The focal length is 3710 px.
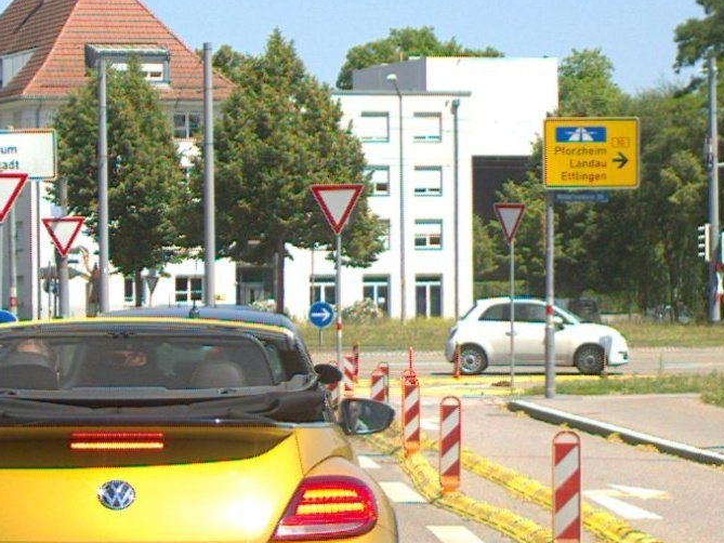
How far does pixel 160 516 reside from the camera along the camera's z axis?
1098cm

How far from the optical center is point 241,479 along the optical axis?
11199 millimetres

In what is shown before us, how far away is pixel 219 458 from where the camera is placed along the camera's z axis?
1122 centimetres

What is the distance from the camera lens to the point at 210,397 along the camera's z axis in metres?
12.4

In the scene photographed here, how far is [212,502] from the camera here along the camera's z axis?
11.1 m

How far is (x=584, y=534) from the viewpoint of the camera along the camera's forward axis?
874 inches

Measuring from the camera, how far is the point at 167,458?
11233 millimetres

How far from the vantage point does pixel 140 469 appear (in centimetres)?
1117
